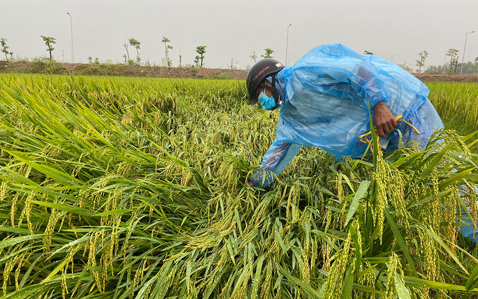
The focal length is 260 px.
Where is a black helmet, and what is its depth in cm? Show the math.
Location: (261, 76)
Opposite edges: (249, 102), (273, 58)
Size in pixels = √((273 − 249)² + (102 − 58)²) = 50 px
True size ≈ 27.6 cm
Depth = focal length × true size / size in pixels = 260 × 27.6 / 50 = 143.5 cm
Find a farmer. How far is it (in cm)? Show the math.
Location: (338, 105)
Opposite edges: (252, 104), (428, 101)
Size in pixels = √((428 − 252)² + (104 − 101)²) = 176 px
True size ≈ 83.4 cm
Depth = focal length × true size / size in pixels = 260 × 83.4 / 176 = 123.2 cm
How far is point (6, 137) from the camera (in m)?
1.298
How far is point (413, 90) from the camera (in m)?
1.148
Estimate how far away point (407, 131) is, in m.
1.160
